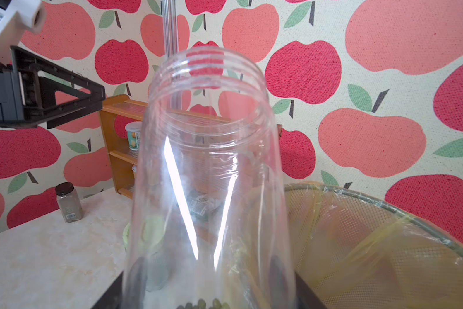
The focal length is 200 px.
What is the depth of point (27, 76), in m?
0.192
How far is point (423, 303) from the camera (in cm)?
24.4
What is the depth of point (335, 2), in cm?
41.9
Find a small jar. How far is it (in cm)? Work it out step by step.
Position in the image: (66, 193)
Edge pixels: (62, 182), (74, 220)
Span in pixels = sqrt((74 - 62)^2 + (220 - 182)^2) = 40 px
Actual span: about 11.2 cm
Distance = focal length * actual span / span in pixels = 200 * 11.2 / 40 = 56.0 cm
